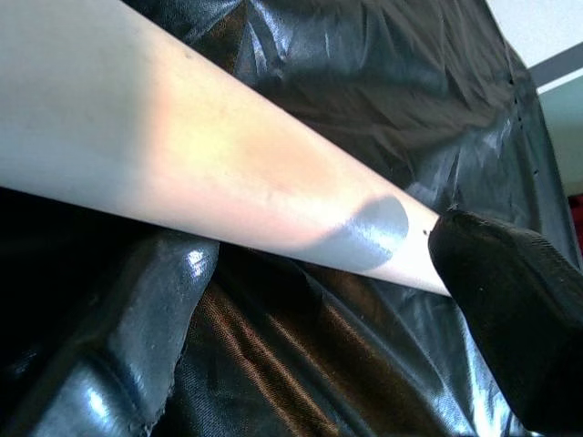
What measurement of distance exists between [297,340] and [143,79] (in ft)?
0.275

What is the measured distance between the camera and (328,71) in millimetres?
144

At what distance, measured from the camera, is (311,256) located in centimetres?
9.7

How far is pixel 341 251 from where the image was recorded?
0.324ft

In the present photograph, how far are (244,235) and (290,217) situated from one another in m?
0.011

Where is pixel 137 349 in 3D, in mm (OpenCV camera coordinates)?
(-26, 22, 61)

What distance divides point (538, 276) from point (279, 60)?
0.326 feet

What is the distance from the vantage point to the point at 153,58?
62 millimetres

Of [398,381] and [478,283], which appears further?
[398,381]

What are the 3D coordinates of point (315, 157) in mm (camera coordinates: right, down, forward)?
(5, -14, 86)

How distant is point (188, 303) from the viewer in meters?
0.076

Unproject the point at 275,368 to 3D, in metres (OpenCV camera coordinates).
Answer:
(-0.006, 0.043, 0.105)

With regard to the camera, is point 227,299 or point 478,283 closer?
point 478,283

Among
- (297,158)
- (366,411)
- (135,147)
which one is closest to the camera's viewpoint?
(135,147)

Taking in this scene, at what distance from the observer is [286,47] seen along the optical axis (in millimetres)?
127

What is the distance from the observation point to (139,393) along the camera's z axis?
61mm

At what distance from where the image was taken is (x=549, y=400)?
0.061m

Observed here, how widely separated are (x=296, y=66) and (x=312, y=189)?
6.7 centimetres

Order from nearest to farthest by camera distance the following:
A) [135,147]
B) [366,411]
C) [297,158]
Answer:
[135,147], [297,158], [366,411]

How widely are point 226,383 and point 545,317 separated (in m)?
0.074

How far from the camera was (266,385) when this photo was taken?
102mm

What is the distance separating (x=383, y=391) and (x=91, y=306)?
9.6 cm
